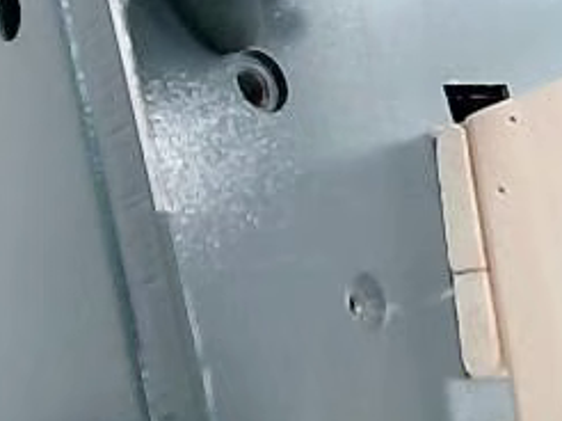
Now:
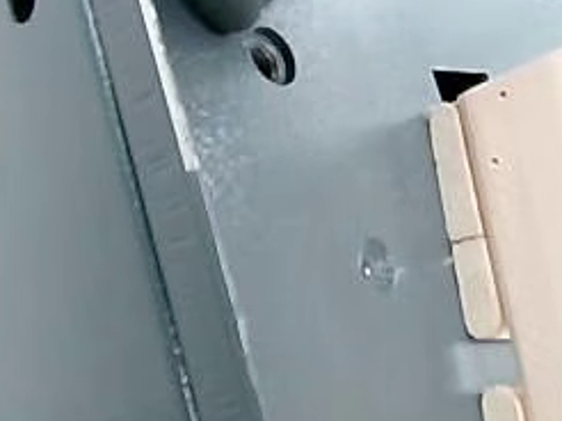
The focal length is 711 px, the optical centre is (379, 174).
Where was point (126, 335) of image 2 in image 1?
[100, 371]
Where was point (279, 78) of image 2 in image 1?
[269, 105]
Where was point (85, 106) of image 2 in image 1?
[65, 132]
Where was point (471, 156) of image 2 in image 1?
[477, 184]
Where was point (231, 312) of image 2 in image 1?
[197, 364]
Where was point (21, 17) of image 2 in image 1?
[8, 34]
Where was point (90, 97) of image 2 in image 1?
[69, 123]
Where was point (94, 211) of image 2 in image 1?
[72, 241]
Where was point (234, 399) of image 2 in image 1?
out of view
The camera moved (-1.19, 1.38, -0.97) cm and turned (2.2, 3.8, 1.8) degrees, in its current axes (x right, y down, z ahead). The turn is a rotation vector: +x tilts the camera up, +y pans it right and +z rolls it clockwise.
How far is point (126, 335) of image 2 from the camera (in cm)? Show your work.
In image 1: (100, 371)
Lens distortion: small
Without the rotation = (100, 371) rotated by (-2.2, -3.8, -1.8) degrees = (47, 417)
Parallax in y = 417 - 335 = 82 px
Pixels from centre = 417 - 174 = 243 px
Depth = (focal length * move down - pixels from centre * move ahead) / parallax = (711 * 1.38 - 243 * (-0.97)) / 82 = (981.18 - (-235.71)) / 82 = 1216.89 / 82 = 14.8 cm
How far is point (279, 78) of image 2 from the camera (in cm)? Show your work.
In image 1: (269, 105)
Lens distortion: small
Without the rotation = (269, 105) rotated by (-2.2, -3.8, -1.8) degrees = (219, 136)
Parallax in x = 219 - 279 = -60 px
Pixels from centre = 219 - 379 = -160 px
Depth = (focal length * move right - pixels from centre * move ahead) / parallax = (711 * (-1.19) - (-160) * (-0.97)) / (-60) = (-846.09 - 155.2) / (-60) = -1001.29 / (-60) = 16.7 cm
